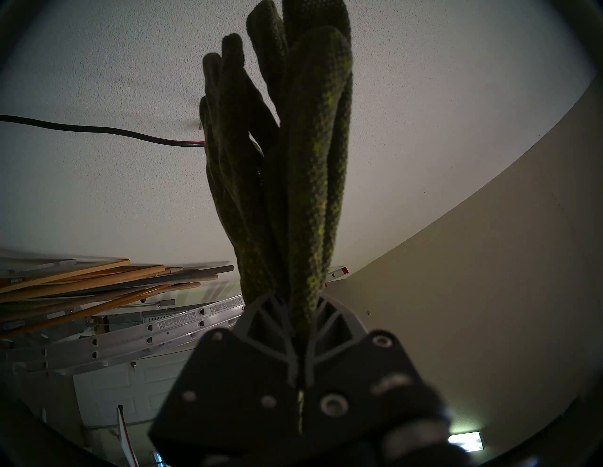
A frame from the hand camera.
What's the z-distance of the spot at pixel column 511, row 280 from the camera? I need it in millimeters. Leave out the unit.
1429
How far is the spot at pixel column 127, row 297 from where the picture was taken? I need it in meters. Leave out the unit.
1.016
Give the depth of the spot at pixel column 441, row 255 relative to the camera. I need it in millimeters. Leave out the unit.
1845
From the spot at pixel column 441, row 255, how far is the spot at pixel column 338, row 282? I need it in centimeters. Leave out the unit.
121.3
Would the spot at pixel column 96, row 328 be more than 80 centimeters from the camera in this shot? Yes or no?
yes
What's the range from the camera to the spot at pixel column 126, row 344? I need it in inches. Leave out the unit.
41.0
